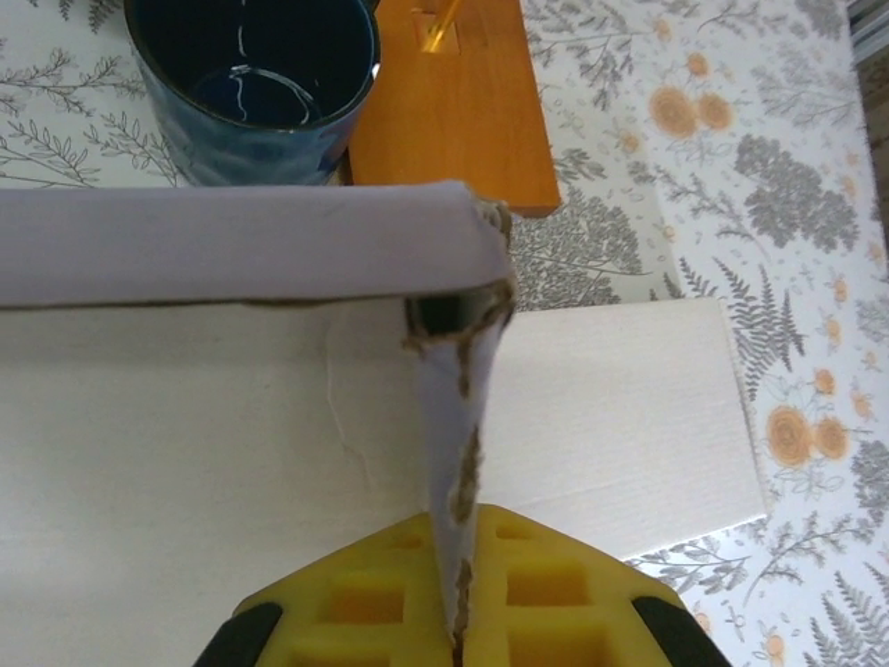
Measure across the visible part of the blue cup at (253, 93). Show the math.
Real span ≈ 7.8 cm
Endpoints: (149, 93), (368, 93)
Span in pixels = 368 − 149 = 219 px
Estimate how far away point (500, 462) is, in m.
0.252
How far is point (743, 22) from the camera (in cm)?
43.7
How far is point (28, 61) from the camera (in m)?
0.245
